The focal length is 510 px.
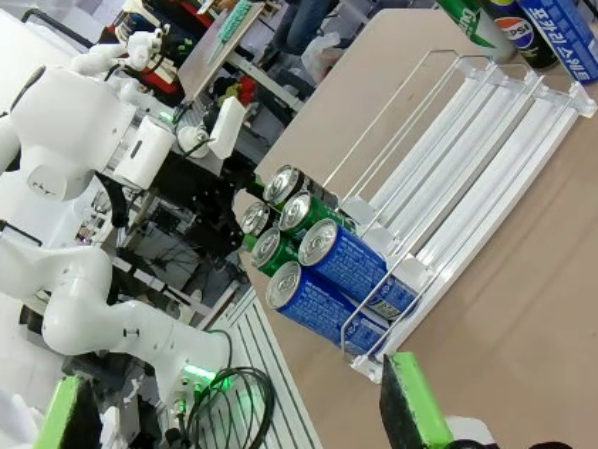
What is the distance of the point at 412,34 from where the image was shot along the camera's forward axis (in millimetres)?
891

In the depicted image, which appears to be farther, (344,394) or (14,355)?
(14,355)

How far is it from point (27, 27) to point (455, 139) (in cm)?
393.6

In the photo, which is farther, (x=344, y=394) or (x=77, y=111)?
(x=344, y=394)

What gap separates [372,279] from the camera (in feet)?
1.63

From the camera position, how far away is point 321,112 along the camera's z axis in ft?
3.37

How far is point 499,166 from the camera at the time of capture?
0.55m

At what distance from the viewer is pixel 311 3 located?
289.7 cm

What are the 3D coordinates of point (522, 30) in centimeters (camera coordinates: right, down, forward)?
(25.9, -22.2, 53.0)

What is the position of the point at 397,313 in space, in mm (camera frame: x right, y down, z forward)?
(102, 91, 526)

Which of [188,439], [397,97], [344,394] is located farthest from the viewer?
[188,439]

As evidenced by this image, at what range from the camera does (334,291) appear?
497mm

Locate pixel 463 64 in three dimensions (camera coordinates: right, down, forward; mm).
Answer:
(235, -226, 685)

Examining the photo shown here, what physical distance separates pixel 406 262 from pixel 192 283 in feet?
9.89

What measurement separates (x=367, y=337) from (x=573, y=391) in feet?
0.74

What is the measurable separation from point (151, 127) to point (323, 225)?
0.681 feet

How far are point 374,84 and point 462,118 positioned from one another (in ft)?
0.98

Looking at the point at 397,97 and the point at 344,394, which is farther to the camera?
the point at 397,97

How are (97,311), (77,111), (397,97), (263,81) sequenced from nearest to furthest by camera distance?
(77,111) < (397,97) < (97,311) < (263,81)

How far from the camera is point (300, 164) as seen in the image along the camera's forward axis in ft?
3.20

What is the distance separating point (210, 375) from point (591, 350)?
2.651 feet

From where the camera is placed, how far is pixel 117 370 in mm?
3555

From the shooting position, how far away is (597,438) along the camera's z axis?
1.033 feet
